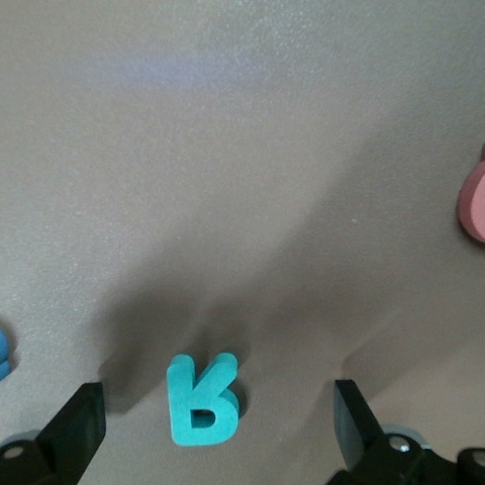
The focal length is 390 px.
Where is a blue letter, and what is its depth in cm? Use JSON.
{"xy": [204, 408], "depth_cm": 14.3}
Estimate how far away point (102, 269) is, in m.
0.141
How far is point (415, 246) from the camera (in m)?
0.141
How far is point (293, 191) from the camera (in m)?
0.137
